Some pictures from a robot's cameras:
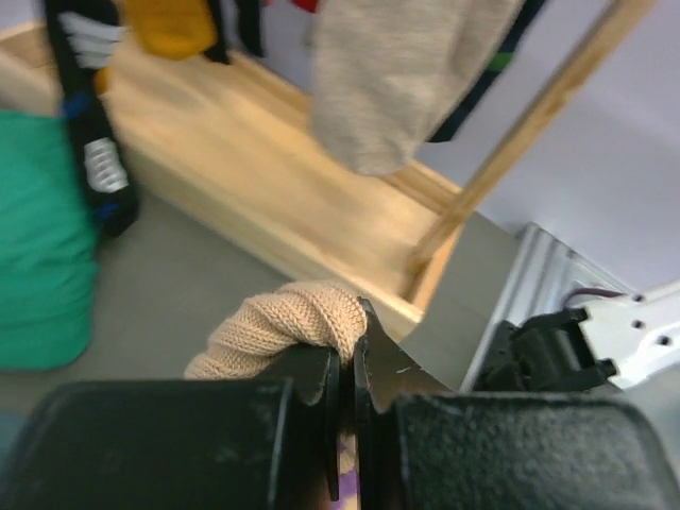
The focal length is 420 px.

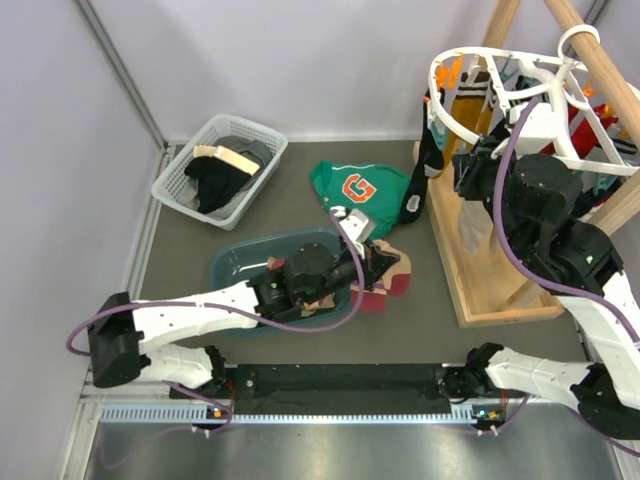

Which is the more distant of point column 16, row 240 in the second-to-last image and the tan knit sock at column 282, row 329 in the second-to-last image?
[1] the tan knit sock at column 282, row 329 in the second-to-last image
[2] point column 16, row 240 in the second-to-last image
[2]
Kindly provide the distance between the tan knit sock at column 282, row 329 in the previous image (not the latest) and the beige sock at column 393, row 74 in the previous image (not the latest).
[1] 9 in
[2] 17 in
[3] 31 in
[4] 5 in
[1]
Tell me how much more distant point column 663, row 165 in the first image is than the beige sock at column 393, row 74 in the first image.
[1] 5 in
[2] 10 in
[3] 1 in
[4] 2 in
[2]
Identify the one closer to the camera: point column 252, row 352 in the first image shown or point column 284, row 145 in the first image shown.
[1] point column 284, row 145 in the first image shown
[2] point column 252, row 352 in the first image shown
[2]
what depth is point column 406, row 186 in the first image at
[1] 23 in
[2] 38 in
[1]
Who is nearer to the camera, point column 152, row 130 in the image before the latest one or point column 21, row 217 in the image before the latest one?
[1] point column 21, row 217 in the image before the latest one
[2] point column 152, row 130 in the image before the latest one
[1]
